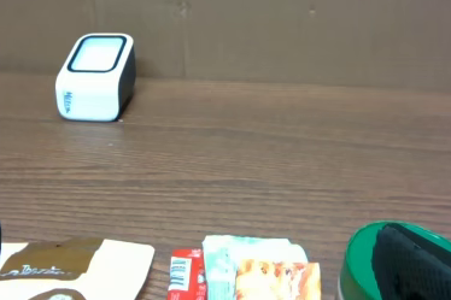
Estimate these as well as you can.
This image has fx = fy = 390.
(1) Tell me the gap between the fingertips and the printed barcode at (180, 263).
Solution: around 230 millimetres
